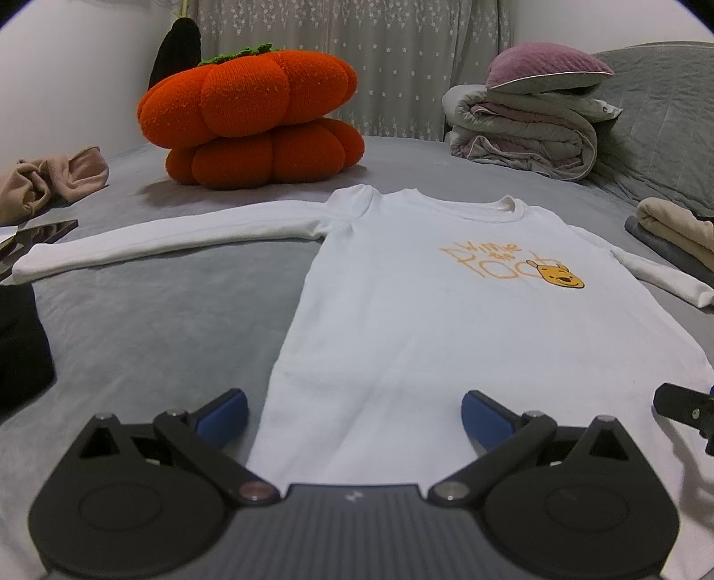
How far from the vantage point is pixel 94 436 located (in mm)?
68

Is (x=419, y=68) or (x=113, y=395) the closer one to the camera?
(x=113, y=395)

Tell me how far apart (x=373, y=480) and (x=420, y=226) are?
25.1 centimetres

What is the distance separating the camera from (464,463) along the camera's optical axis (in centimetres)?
10.7

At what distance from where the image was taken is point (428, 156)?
0.79 meters

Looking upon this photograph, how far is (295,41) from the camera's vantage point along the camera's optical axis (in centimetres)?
159.6

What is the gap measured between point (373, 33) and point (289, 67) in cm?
182.3

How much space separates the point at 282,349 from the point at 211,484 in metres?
0.10

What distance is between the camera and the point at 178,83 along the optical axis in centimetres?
32.2

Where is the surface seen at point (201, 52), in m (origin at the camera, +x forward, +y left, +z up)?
(1.625, 1.056, 1.820)

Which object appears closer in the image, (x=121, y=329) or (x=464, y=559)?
(x=464, y=559)

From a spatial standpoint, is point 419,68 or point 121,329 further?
point 419,68

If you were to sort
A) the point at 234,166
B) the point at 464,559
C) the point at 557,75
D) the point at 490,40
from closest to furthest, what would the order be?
1. the point at 464,559
2. the point at 234,166
3. the point at 557,75
4. the point at 490,40

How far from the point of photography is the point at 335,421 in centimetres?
12.3

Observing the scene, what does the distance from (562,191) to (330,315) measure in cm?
69.6

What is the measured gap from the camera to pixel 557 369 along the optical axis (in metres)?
0.15

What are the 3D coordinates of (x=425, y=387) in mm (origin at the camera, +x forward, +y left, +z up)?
(140, -32, -32)

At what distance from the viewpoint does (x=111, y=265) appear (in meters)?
0.23

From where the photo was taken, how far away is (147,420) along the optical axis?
0.382 ft

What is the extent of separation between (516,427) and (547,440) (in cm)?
1.4

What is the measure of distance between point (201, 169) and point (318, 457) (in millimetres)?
446

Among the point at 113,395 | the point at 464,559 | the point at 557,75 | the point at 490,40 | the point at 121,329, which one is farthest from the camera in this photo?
the point at 490,40

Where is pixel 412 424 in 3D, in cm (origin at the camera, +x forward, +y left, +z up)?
(12.4, -2.3, -4.3)
